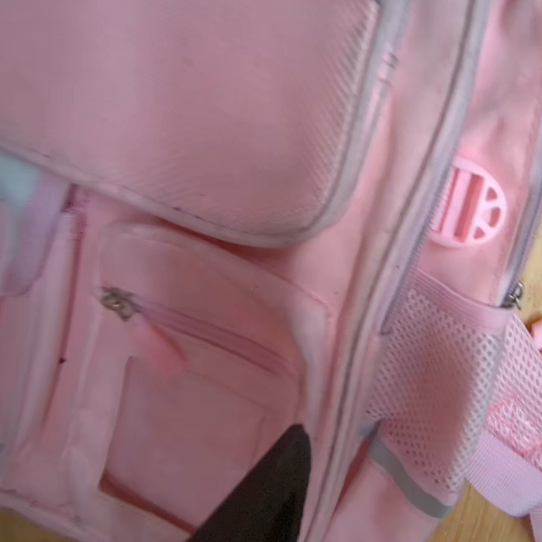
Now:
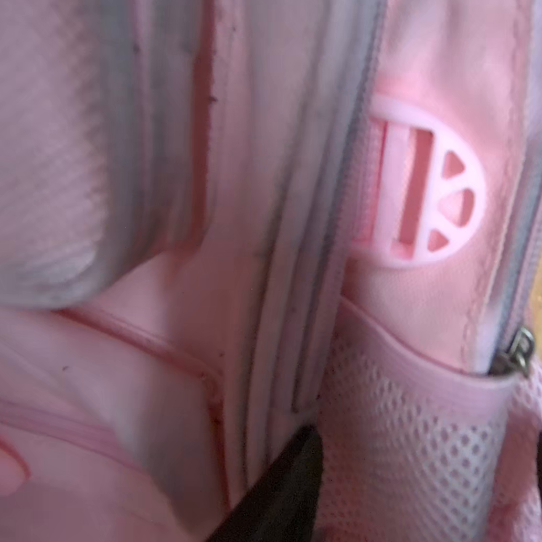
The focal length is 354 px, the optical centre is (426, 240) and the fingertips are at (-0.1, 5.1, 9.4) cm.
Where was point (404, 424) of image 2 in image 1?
[455, 335]
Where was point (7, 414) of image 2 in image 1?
[182, 323]
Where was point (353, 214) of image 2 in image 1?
[435, 216]
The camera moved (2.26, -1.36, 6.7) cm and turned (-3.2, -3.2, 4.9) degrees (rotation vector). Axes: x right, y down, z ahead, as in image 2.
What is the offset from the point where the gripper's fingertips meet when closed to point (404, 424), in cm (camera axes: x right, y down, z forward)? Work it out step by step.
Same point in image 1: (455, 335)
Lens distortion: small
Corrected for the turn = (455, 335) rotated by (3.2, 3.2, -4.9) degrees = (482, 311)
Parallax in y = 311 - 424 = -113 px
Pixels from centre = 311 - 240 = 71 px
Depth = (focal length * move down - pixels from centre * move ahead) / parallax = (354 * (-1.36) - 71 * 6.7) / (-113) = (-481.44 - 475.7) / (-113) = -957.14 / (-113) = 8.5 cm
Right of the camera ~ -0.5 cm
Down from the camera ~ 4.1 cm
From the fingertips = (right, down, depth) - fingertips = (-0.5, 4.1, 8.5) - (-0.1, 5.1, 9.4) = (-0.4, -1.0, -0.9) cm
Between the fingers? maybe
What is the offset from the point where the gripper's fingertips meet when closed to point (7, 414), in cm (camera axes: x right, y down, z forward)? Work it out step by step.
Same point in image 1: (182, 323)
Lens distortion: small
Corrected for the turn = (182, 323) rotated by (3.2, 3.2, -4.9) degrees = (220, 319)
Parallax in x = 220 - 7 = 213 px
Pixels from centre = 220 - 426 = -206 px
Depth = (focal length * move right - pixels from centre * move ahead) / parallax = (354 * 2.26 - (-206) * 6.7) / 213 = (800.04 - (-1380.2)) / 213 = 2180.24 / 213 = 10.2 cm
Right of the camera ~ -12.1 cm
Down from the camera ~ 4.7 cm
From the fingertips = (right, down, depth) - fingertips = (-12.1, 4.7, 10.2) - (-0.1, 5.1, 9.4) = (-12.0, -0.4, 0.8) cm
Between the fingers? no
